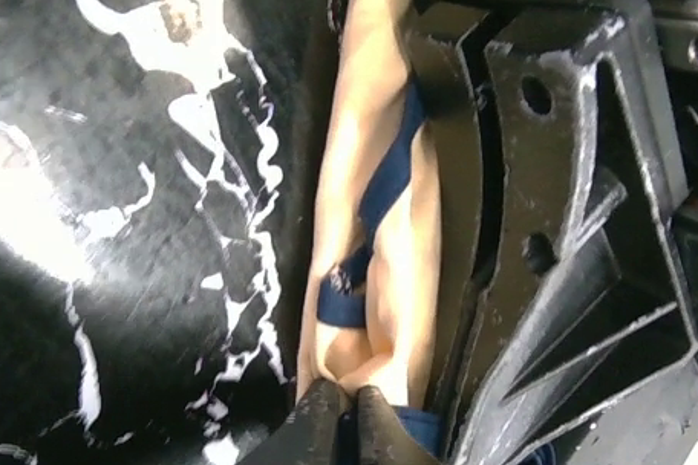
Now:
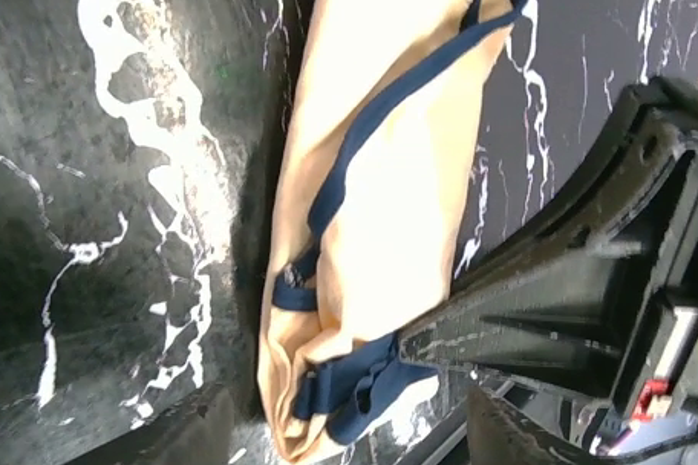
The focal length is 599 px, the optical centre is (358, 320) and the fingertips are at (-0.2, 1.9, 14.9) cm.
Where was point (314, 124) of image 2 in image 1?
[373, 31]
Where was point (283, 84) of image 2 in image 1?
out of view
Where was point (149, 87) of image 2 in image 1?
out of view
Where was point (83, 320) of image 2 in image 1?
[119, 310]
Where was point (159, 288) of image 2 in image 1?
[209, 256]
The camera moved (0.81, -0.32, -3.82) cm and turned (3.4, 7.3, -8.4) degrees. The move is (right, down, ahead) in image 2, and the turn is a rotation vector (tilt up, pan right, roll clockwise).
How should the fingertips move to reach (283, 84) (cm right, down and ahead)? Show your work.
Match in image 1: out of view, so can't triangulate
Depth ≈ 17.0 cm
Right of the camera = (x − centre x) × depth / focal length = (283 − 358) × 17.0 / 599 = -2.1 cm
Down from the camera = (y − centre y) × depth / focal length = (84 − 320) × 17.0 / 599 = -6.7 cm
From the fingertips = (right, down, depth) − fingertips = (-2.1, -6.7, 17.0) − (-0.2, 1.9, 14.9) = (-1.9, -8.6, 2.1) cm
Between the fingers? no
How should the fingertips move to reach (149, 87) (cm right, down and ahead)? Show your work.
Match in image 1: out of view, so can't triangulate
Depth ≈ 14.2 cm
Right of the camera = (x − centre x) × depth / focal length = (149 − 358) × 14.2 / 599 = -5.0 cm
Down from the camera = (y − centre y) × depth / focal length = (87 − 320) × 14.2 / 599 = -5.5 cm
From the fingertips = (right, down, depth) − fingertips = (-5.0, -5.5, 14.2) − (-0.2, 1.9, 14.9) = (-4.8, -7.4, -0.7) cm
Between the fingers? no
